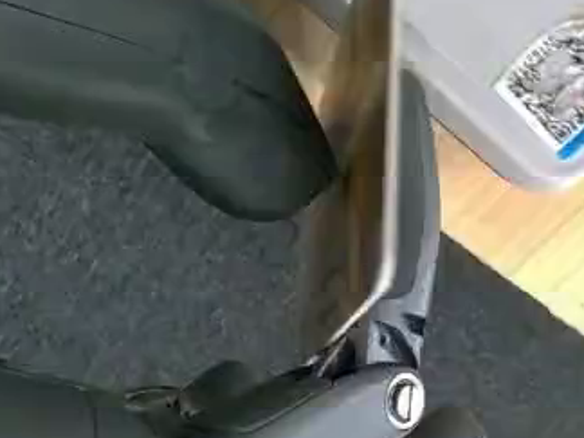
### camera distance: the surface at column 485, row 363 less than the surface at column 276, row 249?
no

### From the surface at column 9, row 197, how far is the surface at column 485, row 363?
83.1 centimeters

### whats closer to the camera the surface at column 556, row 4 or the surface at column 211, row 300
the surface at column 556, row 4

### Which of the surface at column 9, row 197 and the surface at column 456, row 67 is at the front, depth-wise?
the surface at column 456, row 67

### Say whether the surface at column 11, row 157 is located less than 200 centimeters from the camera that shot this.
yes

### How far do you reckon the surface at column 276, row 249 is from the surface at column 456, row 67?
99.6 centimeters

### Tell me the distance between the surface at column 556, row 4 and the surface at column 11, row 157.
92.1 centimeters

